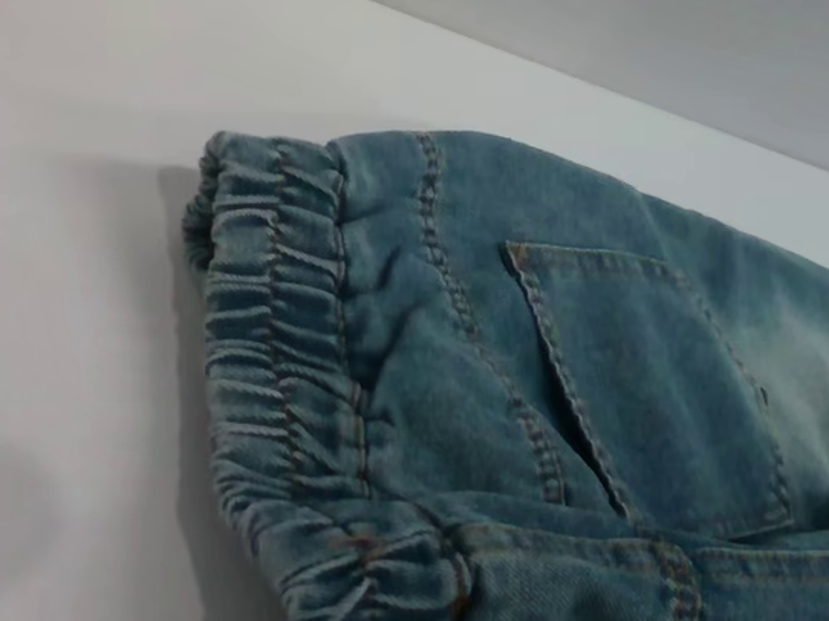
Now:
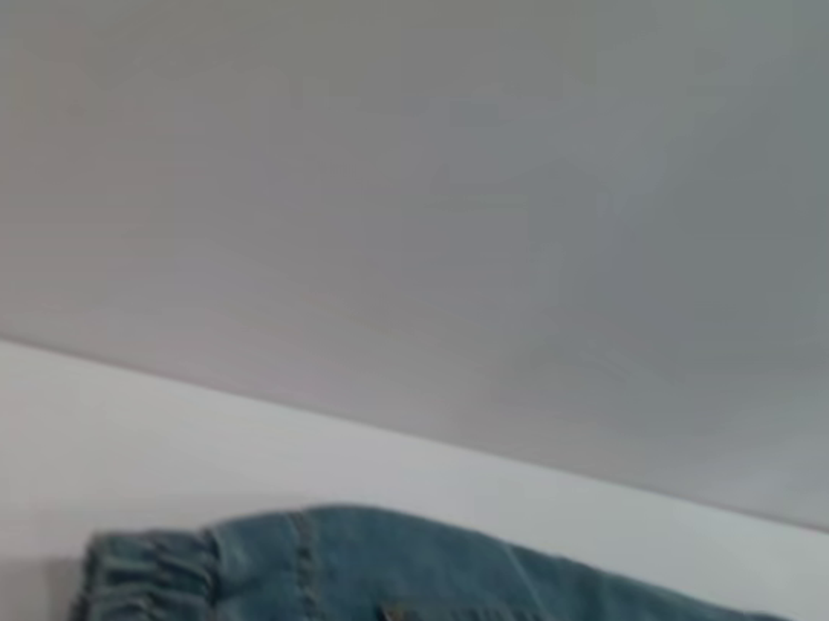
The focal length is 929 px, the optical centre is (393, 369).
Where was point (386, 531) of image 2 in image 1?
[514, 168]
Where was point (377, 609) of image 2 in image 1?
[500, 246]
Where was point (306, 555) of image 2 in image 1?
[431, 184]
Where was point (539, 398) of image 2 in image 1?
[693, 31]
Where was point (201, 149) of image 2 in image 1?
out of view
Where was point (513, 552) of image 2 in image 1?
[644, 201]
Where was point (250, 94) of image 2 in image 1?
out of view
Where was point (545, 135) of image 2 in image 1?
out of view
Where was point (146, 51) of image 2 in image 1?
out of view
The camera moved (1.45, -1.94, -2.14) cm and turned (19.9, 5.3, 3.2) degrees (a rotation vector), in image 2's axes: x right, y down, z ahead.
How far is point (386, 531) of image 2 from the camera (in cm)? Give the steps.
In image 1: (514, 168)
Lens distortion: small
Corrected for the turn = (514, 168) rotated by (-19.9, -5.3, -3.2) degrees = (423, 491)
Disparity in y = 491 - 531 = -40 px
Pixels from centre = 491 - 369 = 122 px
Depth = (focal length * move down - pixels from centre * move ahead) / disparity = (929 * (-1.94) - 122 * (-2.14)) / (-40) = (-1802.26 - (-261.08)) / (-40) = -1541.18 / (-40) = 38.5 cm
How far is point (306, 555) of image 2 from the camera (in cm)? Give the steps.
In image 1: (431, 184)
Lens distortion: small
Corrected for the turn = (431, 184) rotated by (-19.9, -5.3, -3.2) degrees = (343, 511)
Disparity in y = 511 - 555 = -44 px
Pixels from centre = 511 - 369 = 142 px
Depth = (focal length * move down - pixels from centre * move ahead) / disparity = (929 * (-1.94) - 142 * (-2.14)) / (-44) = (-1802.26 - (-303.88)) / (-44) = -1498.38 / (-44) = 34.1 cm
